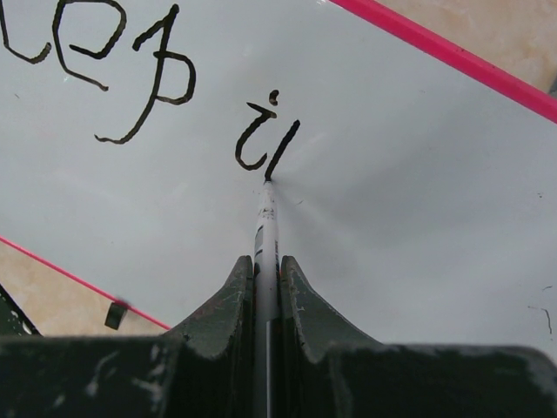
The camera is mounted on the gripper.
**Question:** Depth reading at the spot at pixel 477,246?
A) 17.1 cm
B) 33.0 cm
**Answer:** A) 17.1 cm

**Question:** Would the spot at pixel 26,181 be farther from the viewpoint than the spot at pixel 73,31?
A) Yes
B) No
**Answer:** A) Yes

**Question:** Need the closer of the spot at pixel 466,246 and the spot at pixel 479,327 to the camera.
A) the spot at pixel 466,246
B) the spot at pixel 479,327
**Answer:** A) the spot at pixel 466,246

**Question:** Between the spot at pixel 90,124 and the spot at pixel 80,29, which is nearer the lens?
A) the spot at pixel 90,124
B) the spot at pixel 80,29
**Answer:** B) the spot at pixel 80,29

